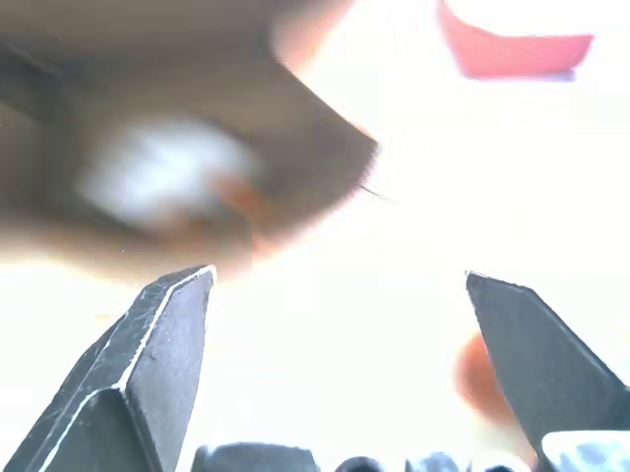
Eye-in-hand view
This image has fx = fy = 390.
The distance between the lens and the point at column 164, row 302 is seven centimetres.
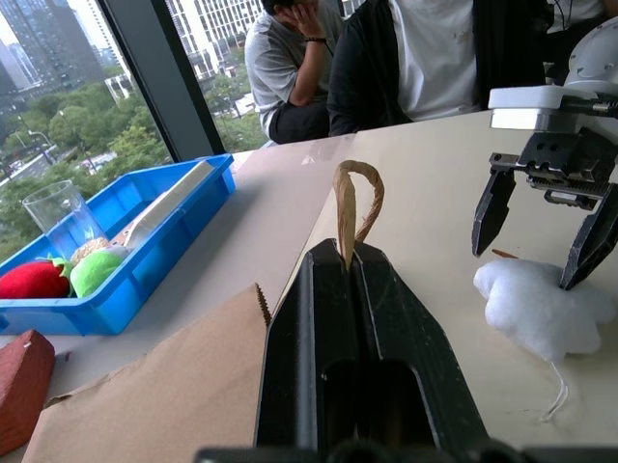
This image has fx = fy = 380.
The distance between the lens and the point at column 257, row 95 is one hundred twelve centimetres.
